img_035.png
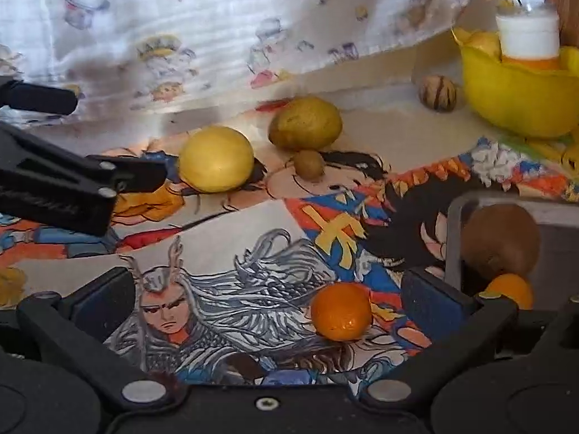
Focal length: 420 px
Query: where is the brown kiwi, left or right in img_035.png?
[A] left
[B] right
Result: B
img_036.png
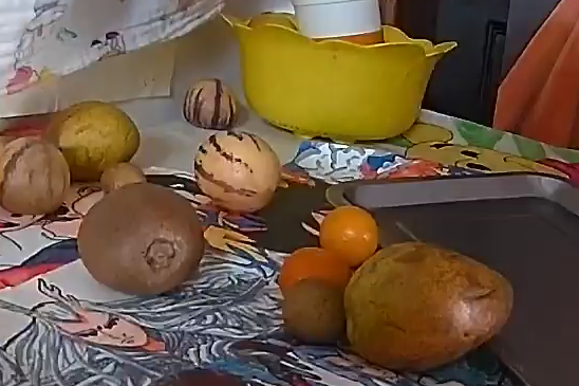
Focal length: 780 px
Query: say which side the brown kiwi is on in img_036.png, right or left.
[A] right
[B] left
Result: B
